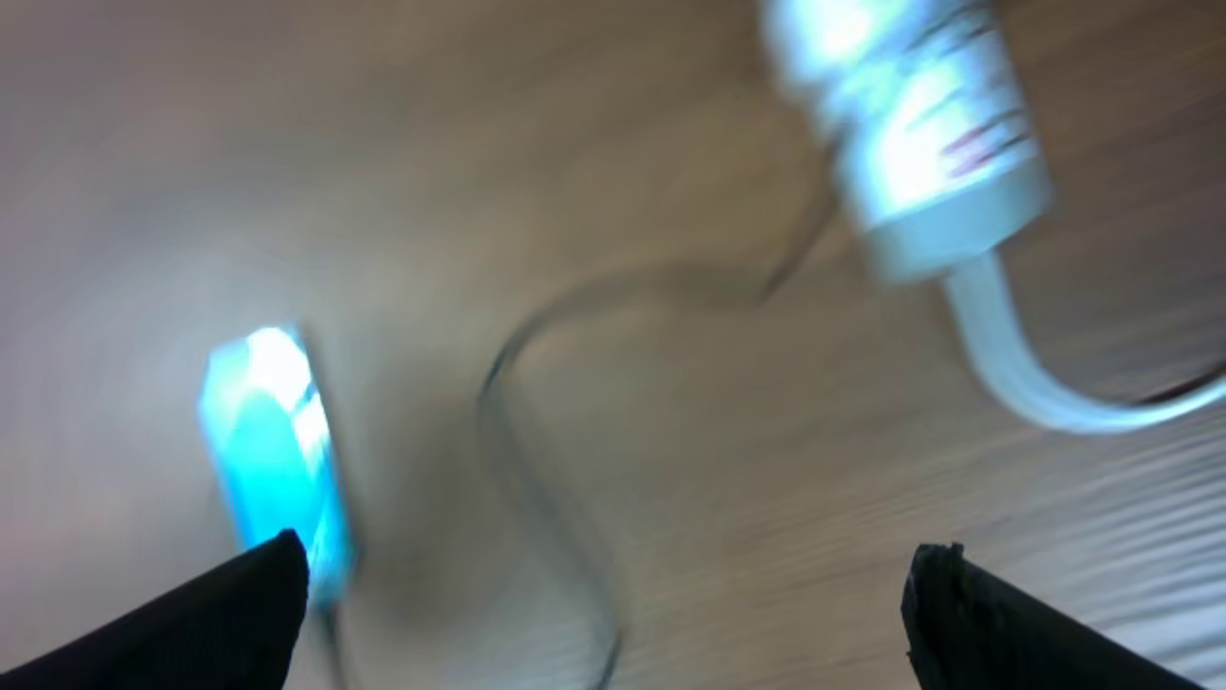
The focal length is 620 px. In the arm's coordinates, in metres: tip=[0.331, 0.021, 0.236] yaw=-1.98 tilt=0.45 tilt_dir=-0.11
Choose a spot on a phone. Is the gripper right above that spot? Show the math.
Phone: pixel (261, 403)
Going straight down, the gripper lands at: (673, 408)
Gap right in the image ≈ -0.248 m
Gap up in the image ≈ -0.002 m
Image right, in the arm's axes = (cos(yaw), sin(yaw)) = (cos(-1.98), sin(-1.98)) = (-0.398, -0.917)
Image up, in the arm's axes = (-sin(yaw), cos(yaw)) = (0.917, -0.398)
Move = gap right × image right + gap up × image up = -0.248 × (-0.398, -0.917) + (-0.002) × (0.917, -0.398) = (0.097, 0.228) m
New position = tip + move = (0.331, 0.021) + (0.097, 0.228) = (0.428, 0.249) m
Distance to move = √(0.097² + 0.228²) = 0.248 m
Lined up (within 0.02 m)? 0.248 ≥ 0.02, so no
